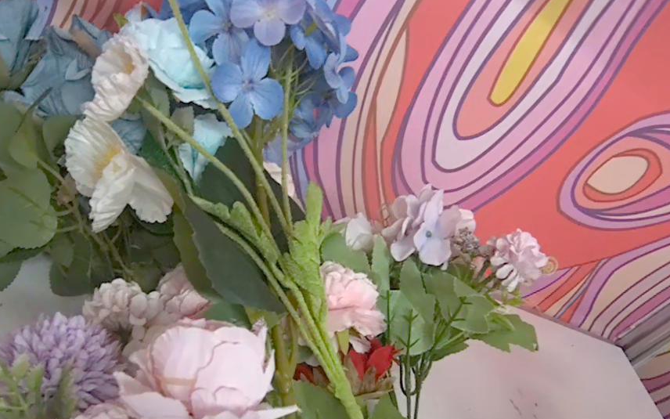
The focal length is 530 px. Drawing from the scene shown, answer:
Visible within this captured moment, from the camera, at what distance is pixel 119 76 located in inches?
10.91

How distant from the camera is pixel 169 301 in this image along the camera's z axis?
313 millimetres

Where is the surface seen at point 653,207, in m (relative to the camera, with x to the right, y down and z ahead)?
(0.377, 0.005, 0.681)

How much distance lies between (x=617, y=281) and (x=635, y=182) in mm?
159

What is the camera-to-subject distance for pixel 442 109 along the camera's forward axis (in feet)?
1.829

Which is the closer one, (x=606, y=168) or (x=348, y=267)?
(x=348, y=267)

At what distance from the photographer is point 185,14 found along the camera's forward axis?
0.339 metres

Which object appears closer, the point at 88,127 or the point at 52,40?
the point at 88,127

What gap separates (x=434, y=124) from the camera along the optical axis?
0.564 m

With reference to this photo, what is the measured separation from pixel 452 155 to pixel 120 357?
0.439 meters

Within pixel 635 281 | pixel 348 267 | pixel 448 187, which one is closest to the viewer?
pixel 348 267

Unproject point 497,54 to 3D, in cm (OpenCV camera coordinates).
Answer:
(14.7, -12.9, 53.6)

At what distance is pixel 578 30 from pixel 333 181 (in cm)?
25.8

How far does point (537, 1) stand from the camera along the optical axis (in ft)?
1.687

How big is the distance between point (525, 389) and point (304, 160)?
0.328 m

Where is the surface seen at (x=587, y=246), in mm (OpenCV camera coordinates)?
(314, 50, 701)

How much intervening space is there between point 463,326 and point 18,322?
0.293 meters

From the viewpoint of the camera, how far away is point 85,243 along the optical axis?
29.4cm

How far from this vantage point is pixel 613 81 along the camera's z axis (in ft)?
1.885

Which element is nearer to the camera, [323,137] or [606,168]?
[323,137]

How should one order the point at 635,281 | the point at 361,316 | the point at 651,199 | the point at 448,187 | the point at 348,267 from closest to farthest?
the point at 361,316, the point at 348,267, the point at 448,187, the point at 651,199, the point at 635,281

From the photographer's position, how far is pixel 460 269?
37.0cm

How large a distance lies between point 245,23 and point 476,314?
0.226m
